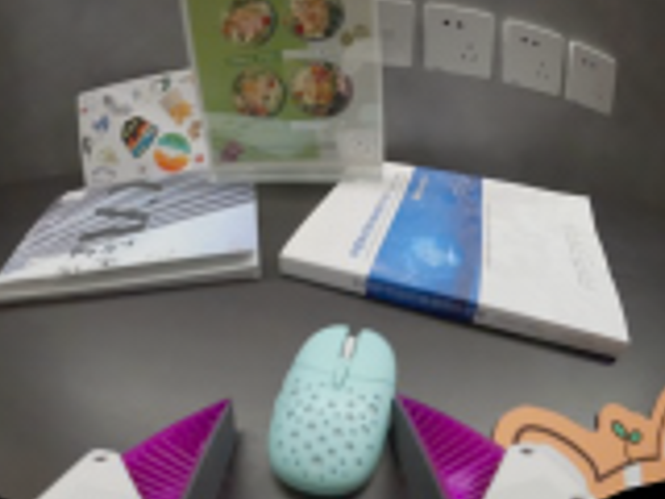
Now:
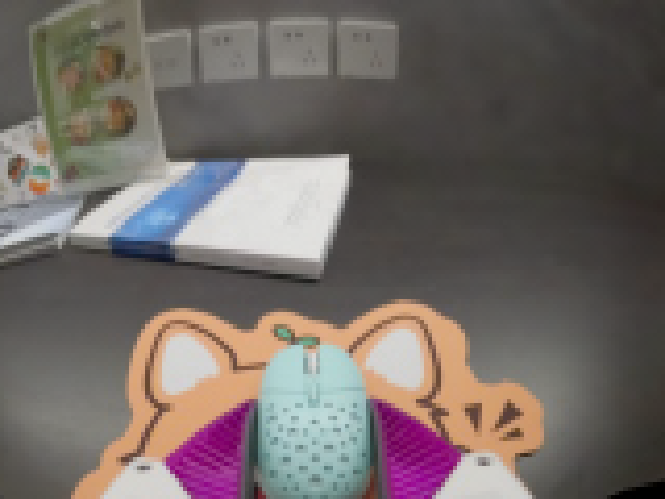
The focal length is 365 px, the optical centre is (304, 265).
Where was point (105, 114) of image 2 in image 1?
[304, 82]
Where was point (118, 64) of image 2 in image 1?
[332, 20]
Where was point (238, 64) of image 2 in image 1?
[469, 57]
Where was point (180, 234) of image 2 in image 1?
[481, 288]
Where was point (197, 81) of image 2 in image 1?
[418, 65]
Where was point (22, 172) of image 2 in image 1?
[145, 140]
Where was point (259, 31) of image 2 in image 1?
[496, 26]
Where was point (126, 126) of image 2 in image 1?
[334, 105]
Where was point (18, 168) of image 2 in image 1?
[138, 134]
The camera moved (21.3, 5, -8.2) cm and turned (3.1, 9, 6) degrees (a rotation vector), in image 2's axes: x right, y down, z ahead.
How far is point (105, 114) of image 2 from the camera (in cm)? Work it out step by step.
In image 1: (304, 82)
Lens distortion: too large to triangulate
Depth by eye ≈ 43.8 cm
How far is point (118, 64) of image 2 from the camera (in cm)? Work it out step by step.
In image 1: (332, 20)
Lens distortion: too large to triangulate
Depth by eye ≈ 39.9 cm
